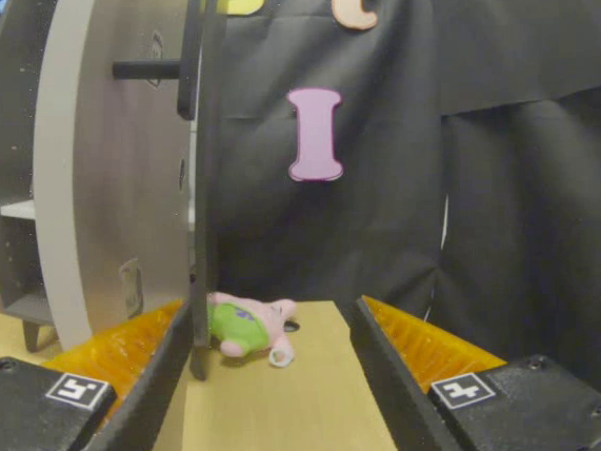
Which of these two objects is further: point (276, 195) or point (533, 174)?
point (276, 195)

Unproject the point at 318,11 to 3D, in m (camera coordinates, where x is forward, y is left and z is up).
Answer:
(0.849, -0.075, 0.749)

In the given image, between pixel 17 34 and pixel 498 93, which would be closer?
pixel 17 34

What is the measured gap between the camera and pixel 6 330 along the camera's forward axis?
0.525 meters

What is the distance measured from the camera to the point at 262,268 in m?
1.046

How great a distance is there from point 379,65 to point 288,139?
38.4 cm

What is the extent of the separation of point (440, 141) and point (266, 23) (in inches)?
26.92

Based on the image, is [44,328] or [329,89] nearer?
[44,328]

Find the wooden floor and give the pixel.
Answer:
[277, 431]

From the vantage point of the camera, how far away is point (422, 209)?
0.998m

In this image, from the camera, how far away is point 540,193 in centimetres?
65.2

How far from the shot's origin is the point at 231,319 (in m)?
0.696

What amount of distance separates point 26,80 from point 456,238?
117.7 cm

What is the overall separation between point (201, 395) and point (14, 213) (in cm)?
50.2

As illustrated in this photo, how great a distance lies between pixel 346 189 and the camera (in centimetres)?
98.7

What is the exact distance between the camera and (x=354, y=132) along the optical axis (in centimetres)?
94.2

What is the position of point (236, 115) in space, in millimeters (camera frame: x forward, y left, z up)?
(923, 185, 363)

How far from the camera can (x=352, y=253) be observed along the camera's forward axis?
103.5 cm

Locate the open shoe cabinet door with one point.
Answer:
[108,136]
